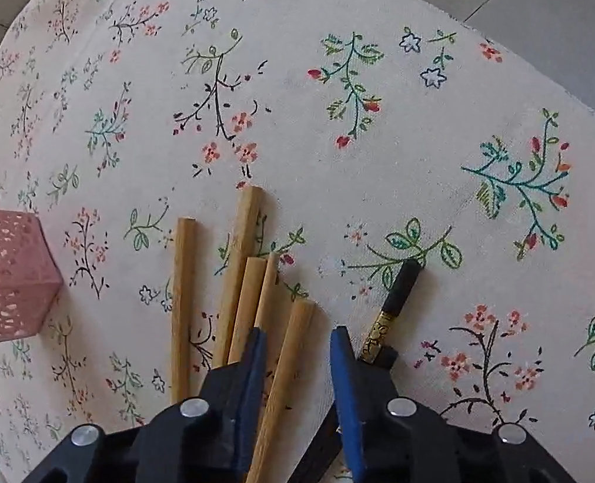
Pixel (308, 77) appears at a camera distance of 14.7 cm.
The estimated depth of pixel (221, 131) from the camera is 16.2 cm.
The camera depth at pixel (286, 22) is 15.2 cm.
